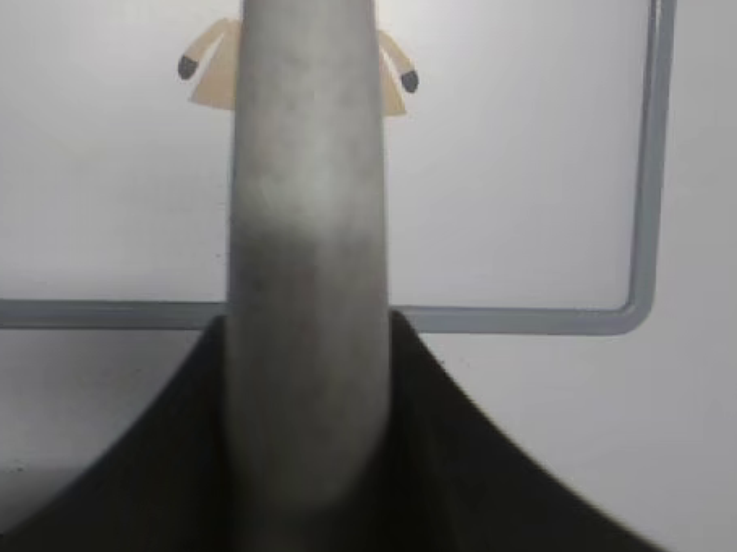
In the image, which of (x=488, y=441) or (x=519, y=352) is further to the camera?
(x=519, y=352)

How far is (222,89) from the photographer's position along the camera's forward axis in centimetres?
21.7

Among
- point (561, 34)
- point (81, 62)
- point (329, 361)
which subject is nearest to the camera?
point (329, 361)

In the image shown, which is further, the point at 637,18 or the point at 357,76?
the point at 637,18

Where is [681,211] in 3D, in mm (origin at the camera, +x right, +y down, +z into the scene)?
(94, -20, 248)

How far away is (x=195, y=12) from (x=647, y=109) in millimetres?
134

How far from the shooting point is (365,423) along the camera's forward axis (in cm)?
8.4

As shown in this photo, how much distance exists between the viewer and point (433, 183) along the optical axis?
0.231m

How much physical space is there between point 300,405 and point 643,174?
0.614ft

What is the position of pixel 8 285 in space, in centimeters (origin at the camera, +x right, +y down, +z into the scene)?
(-9.9, 0.3, 21.6)

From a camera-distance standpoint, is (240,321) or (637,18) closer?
(240,321)

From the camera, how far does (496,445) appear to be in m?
0.086

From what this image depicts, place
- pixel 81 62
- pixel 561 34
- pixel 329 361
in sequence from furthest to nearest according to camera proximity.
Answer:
pixel 561 34, pixel 81 62, pixel 329 361

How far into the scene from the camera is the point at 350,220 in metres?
0.081

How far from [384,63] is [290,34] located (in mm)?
148

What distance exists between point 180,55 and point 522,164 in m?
0.103

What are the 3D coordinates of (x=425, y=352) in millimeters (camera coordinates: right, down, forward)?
(7, 10, 105)

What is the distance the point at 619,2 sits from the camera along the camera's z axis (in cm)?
23.2

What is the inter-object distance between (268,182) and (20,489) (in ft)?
0.614

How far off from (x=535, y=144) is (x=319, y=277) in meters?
0.167

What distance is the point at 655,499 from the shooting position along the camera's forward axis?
0.854ft

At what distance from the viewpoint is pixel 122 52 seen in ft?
0.695

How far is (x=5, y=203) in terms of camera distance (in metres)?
0.213
